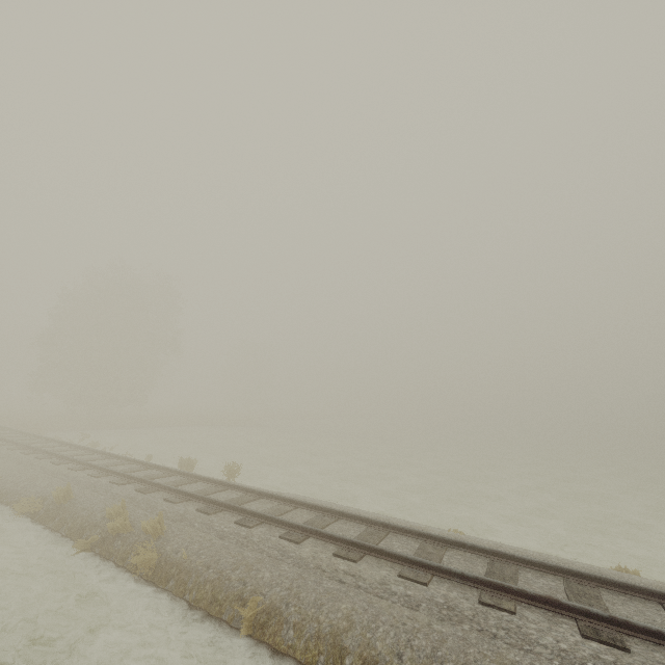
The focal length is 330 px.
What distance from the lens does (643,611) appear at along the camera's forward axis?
5.75 metres

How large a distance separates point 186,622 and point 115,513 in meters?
3.77

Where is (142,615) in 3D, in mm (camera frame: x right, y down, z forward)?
(-3689, 5509, 6469)

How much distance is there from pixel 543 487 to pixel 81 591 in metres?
23.0

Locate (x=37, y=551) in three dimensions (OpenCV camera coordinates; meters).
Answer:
(-7.61, 5.65, 8.59)

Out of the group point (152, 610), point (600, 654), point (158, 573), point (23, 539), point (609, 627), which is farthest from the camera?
point (23, 539)

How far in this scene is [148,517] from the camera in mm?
8734

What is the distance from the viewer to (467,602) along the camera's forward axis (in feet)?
18.6

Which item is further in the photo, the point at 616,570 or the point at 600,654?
the point at 616,570

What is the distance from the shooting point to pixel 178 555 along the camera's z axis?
715 centimetres

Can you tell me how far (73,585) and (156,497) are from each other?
8.89ft

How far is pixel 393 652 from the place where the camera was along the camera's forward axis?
4816mm

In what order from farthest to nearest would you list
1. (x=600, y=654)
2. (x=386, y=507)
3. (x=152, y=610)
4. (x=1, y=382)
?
(x=1, y=382) → (x=386, y=507) → (x=152, y=610) → (x=600, y=654)

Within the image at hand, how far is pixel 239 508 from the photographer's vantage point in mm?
8891

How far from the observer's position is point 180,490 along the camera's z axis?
33.0ft

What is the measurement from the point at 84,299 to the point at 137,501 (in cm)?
3151

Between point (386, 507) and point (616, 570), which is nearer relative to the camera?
point (616, 570)

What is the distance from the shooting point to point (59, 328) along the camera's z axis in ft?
100

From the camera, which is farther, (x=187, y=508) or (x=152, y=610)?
(x=187, y=508)

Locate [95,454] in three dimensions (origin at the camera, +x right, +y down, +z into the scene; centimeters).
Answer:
(-1091, 561, 1527)

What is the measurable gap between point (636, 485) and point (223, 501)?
27.7 m
